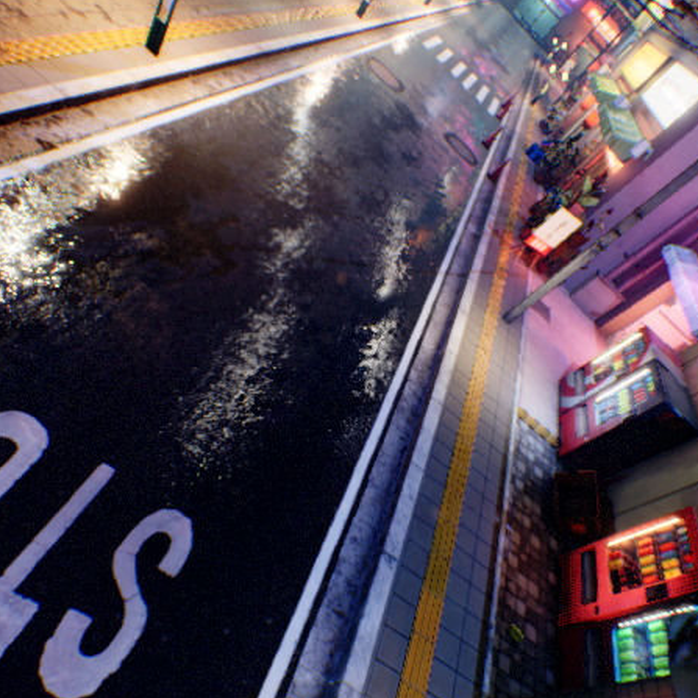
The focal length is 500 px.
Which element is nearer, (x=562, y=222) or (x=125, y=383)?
(x=125, y=383)

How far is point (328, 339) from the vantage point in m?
7.30

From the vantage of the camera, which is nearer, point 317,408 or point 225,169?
point 317,408

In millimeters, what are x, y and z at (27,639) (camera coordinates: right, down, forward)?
(-2277, 2077, 3605)

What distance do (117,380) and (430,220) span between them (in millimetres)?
8474

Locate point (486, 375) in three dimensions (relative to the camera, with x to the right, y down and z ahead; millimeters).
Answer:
(2495, 497, 8836)

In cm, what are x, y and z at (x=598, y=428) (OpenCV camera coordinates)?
(428, 137, 818)

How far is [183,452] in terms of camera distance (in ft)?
16.7

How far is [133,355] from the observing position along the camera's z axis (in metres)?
5.41

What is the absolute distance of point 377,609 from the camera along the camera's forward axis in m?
4.97

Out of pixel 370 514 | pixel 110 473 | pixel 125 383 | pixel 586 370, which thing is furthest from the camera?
pixel 586 370

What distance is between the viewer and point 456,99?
64.1ft

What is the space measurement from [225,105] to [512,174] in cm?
1156

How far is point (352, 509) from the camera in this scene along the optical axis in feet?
19.0

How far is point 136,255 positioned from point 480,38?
3254cm

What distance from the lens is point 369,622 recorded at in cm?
484

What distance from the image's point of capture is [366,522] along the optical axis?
5.78 meters

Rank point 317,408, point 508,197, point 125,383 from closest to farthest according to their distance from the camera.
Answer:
1. point 125,383
2. point 317,408
3. point 508,197

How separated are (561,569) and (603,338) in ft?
28.7

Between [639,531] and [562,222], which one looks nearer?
[639,531]

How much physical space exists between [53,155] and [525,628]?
8.18 m

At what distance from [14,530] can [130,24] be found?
26.7 ft

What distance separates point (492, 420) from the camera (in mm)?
8137
